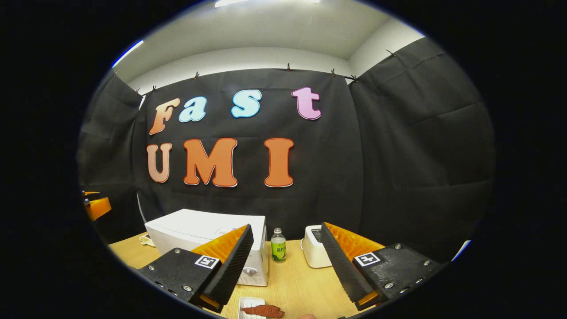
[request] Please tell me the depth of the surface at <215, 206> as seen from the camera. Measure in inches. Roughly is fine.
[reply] roughly 29 in
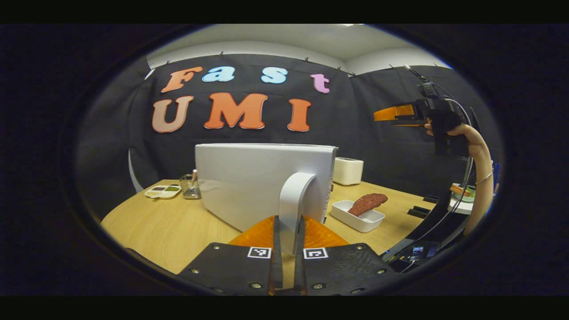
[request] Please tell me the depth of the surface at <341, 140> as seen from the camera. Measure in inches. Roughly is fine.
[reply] roughly 43 in
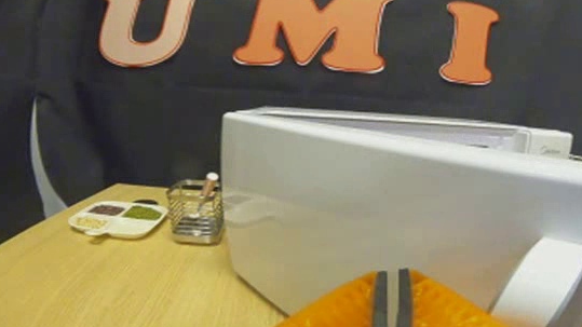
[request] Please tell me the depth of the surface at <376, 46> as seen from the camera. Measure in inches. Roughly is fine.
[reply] roughly 33 in
